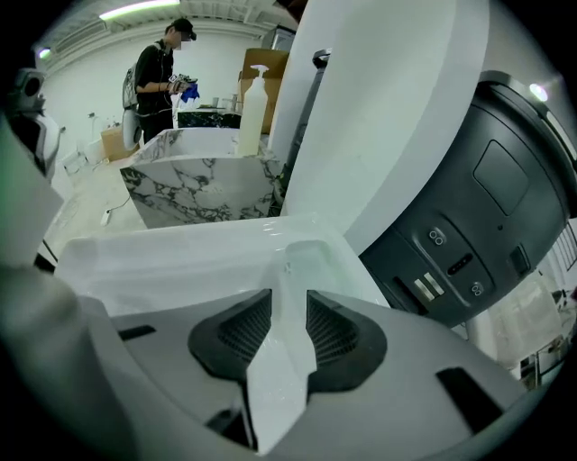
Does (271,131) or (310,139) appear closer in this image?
(310,139)

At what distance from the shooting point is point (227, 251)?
169 millimetres

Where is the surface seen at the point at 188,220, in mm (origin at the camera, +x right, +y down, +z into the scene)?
(-343, -19, 411)

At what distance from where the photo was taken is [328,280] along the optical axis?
0.17 m

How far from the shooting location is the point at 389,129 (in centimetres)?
12.2

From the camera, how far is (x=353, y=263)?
0.19m

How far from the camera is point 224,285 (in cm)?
14.9

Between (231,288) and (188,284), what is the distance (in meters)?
0.05

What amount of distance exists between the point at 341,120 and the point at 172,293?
0.34 meters

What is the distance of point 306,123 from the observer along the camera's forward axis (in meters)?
0.67

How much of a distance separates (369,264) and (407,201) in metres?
0.29

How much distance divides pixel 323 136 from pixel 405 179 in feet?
0.53

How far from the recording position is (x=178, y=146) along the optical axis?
516 millimetres

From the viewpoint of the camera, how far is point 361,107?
14.4 cm

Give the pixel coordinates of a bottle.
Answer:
[251, 98]

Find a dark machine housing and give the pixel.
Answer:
(488,224)

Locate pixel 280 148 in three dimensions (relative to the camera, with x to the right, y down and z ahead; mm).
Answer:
(-56, -595, 959)

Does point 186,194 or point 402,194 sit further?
point 186,194

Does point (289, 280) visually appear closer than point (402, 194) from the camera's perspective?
Yes
